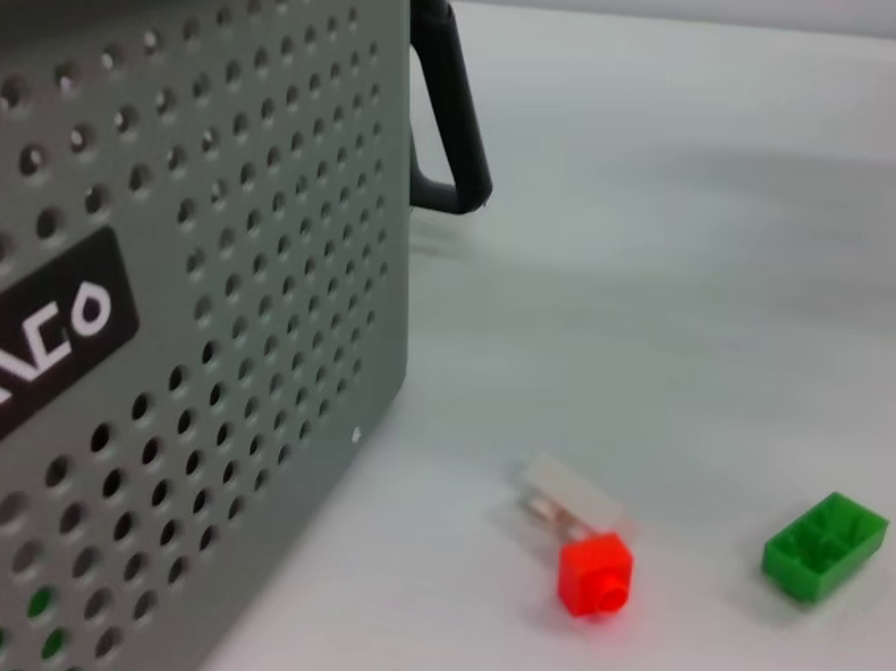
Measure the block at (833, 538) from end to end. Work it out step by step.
Actual size ≈ 3.2 cm
Opposite edges: (778, 584), (869, 510)
Size in the image = √((869 - 778)² + (584 - 510)²) = 117 px
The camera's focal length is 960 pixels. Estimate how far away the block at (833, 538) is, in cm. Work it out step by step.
Distance from the camera = focal length × actual size / size in the image = 960 × 3.2 / 117 = 26.3 cm
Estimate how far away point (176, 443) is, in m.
0.19
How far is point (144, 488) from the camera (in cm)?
18.2
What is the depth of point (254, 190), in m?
0.20
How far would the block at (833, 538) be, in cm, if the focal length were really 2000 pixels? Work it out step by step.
Distance from the camera = focal length × actual size / size in the image = 2000 × 3.2 / 117 = 54.7 cm
